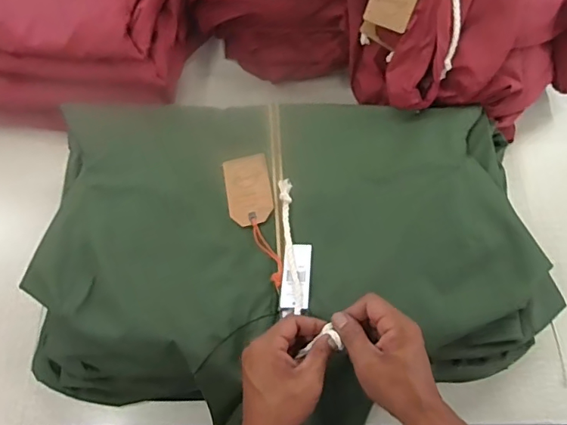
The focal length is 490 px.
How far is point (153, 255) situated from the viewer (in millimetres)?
581

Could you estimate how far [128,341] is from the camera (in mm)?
549

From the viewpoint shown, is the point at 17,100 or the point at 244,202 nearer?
the point at 244,202

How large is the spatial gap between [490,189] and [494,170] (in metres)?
0.039

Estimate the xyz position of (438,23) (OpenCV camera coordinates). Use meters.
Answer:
(0.202, -0.244, 0.650)

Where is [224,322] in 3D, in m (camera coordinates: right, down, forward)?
(-0.067, 0.125, 0.545)

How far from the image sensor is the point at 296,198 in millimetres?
634

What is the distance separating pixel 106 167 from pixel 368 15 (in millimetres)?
400

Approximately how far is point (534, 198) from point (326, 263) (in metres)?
0.401

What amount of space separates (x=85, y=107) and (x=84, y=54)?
0.315 ft

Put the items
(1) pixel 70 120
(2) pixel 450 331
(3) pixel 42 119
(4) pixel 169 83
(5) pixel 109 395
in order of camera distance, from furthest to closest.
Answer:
1. (3) pixel 42 119
2. (4) pixel 169 83
3. (1) pixel 70 120
4. (5) pixel 109 395
5. (2) pixel 450 331

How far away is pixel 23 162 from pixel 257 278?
49.7 cm

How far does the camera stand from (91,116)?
66.6cm

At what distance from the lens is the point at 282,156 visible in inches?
26.17

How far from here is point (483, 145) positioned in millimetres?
661

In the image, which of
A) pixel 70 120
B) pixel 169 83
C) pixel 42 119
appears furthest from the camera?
pixel 42 119

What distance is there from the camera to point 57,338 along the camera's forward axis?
0.592m

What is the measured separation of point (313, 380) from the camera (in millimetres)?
434

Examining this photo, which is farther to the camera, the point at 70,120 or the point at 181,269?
the point at 70,120

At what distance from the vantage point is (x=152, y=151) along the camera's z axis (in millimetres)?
658

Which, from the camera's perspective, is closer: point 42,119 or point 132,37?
point 132,37

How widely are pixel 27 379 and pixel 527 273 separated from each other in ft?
2.184

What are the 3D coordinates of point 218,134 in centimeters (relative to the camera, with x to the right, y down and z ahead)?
(-8.9, -10.6, 68.5)
